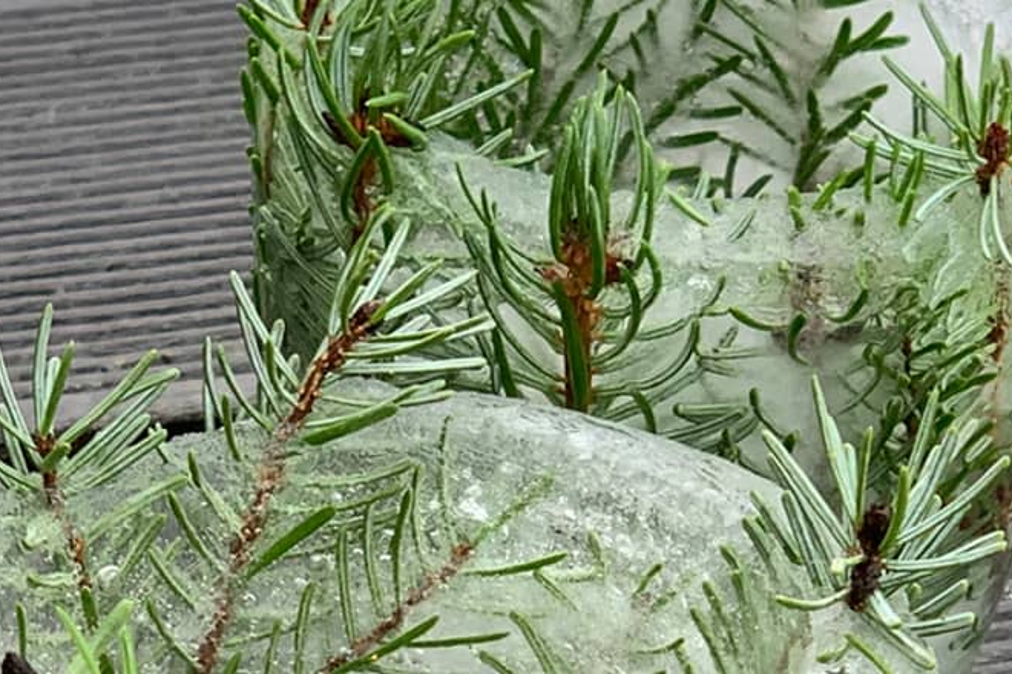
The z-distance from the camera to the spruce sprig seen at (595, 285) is 75.8cm.
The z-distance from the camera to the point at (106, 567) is 70.2cm.
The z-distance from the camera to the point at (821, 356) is 83.1cm.
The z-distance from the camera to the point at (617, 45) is 92.4cm.
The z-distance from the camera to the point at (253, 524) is 70.8cm.
